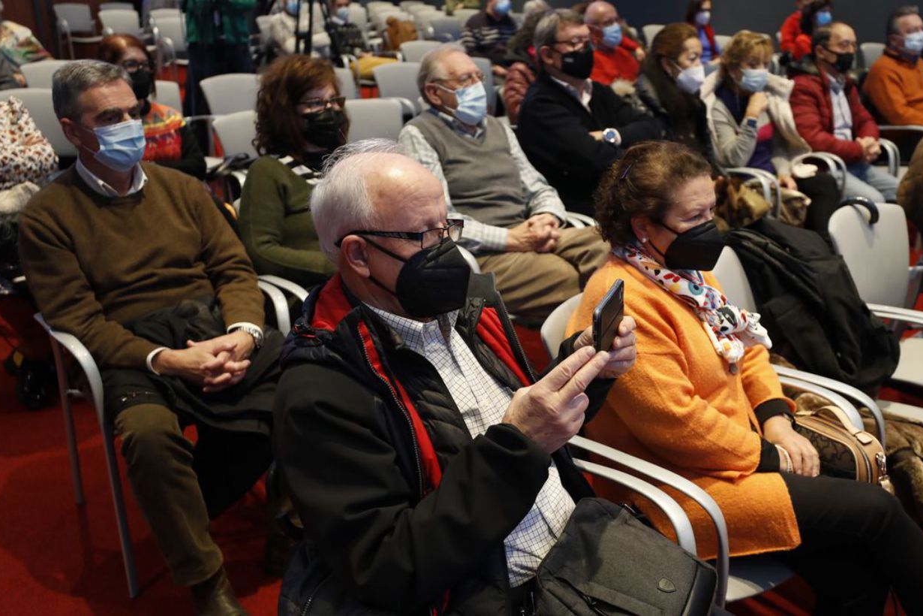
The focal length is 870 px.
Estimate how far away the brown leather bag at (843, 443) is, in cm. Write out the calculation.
Edge pixels: (793, 414), (892, 491)
Physical size ≈ 27.8 cm
Apparent size = √((892 - 793)² + (491 - 414)²) = 125 px
Distance from the camera = focal length × physical size / apparent size = 870 × 27.8 / 125 = 193.5 cm
